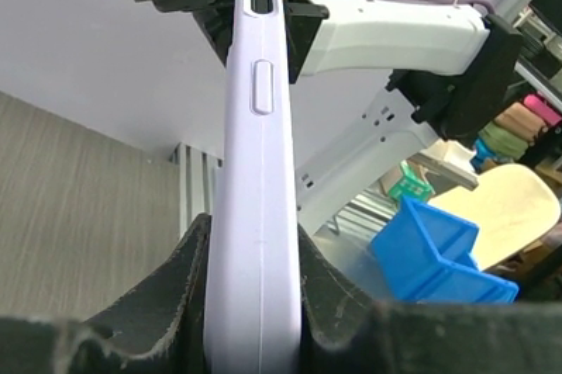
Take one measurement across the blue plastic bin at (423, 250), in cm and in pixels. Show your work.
Real size ≈ 24.5 cm
Edge pixels: (377, 237), (516, 294)
Size in pixels = √((516 − 377)² + (294 − 237)²) = 150 px
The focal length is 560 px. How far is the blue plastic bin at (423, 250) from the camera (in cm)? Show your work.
Distance = focal length × real size / size in pixels = 560 × 24.5 / 150 = 91.5 cm
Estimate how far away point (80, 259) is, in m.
0.607
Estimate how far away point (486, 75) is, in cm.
47.6
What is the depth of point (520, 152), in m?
4.337
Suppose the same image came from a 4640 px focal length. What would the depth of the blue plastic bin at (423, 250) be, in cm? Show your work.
Distance = focal length × real size / size in pixels = 4640 × 24.5 / 150 = 757.9 cm
